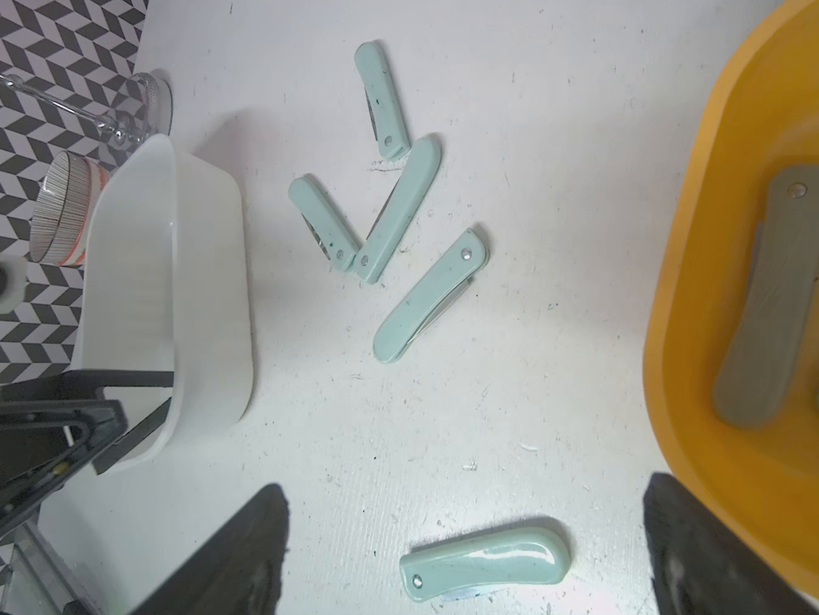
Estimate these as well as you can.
To aim the arm at the lone mint knife, jog it 2.4 cm to the right and 12.5 cm down.
According to the wrist camera, the yellow box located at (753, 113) sits relative to the claw's center line at 6.6 cm up.
Measured left/right from the fingertips, the yellow box sits 11.8 cm to the right.
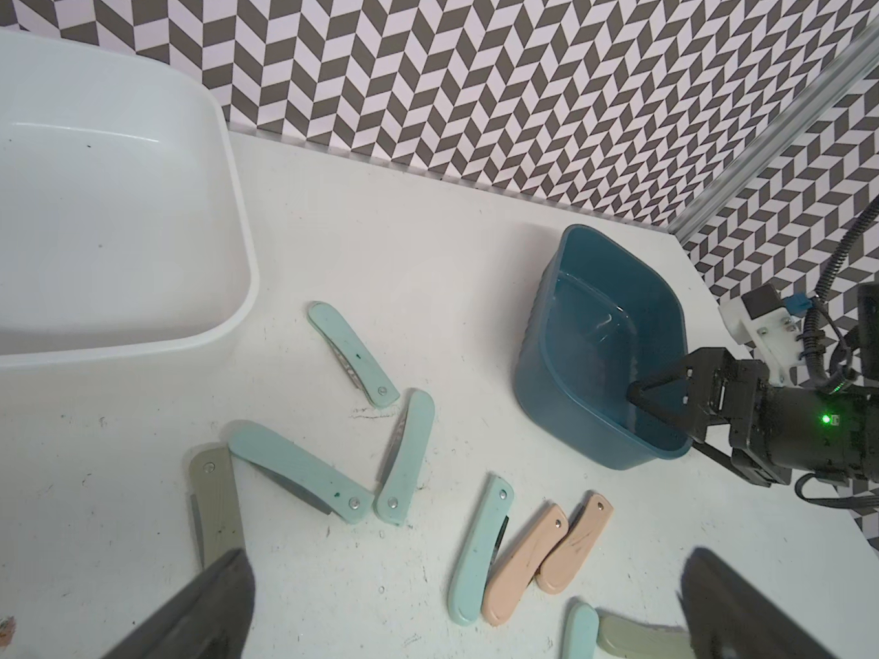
To aim the arm at the white tub located at (231, 201), jog it 15.2 cm to the left and 1.7 cm up.
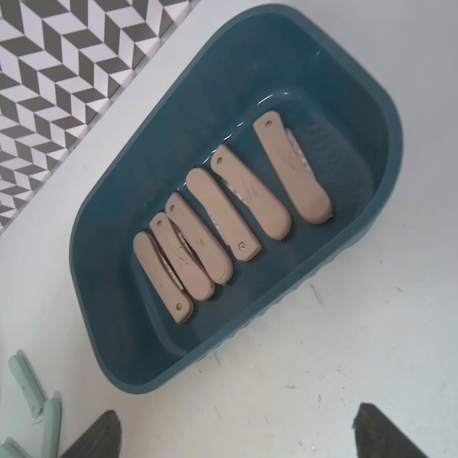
To aim the arm at the blue box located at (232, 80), jog it 1.3 cm to the right and 10.2 cm up.
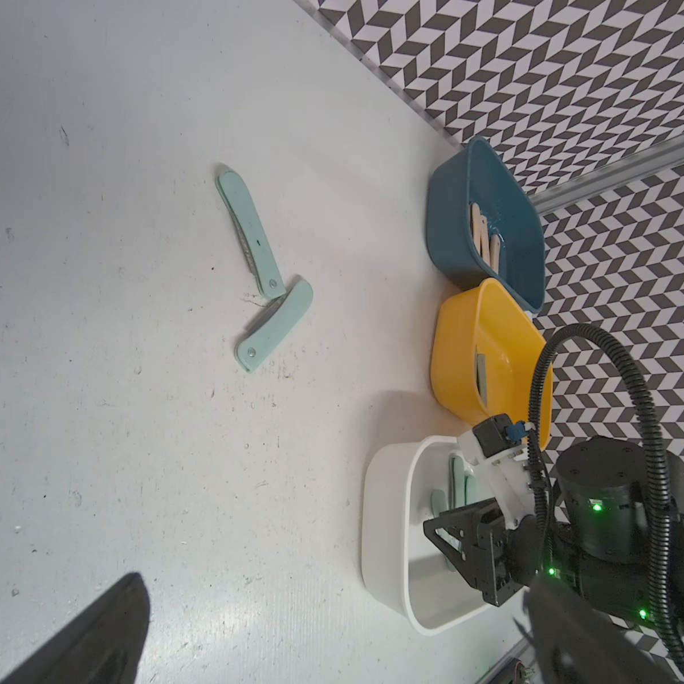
To aim the arm at the back knife located at (250, 235), jog it 5.8 cm to the left and 3.7 cm up.
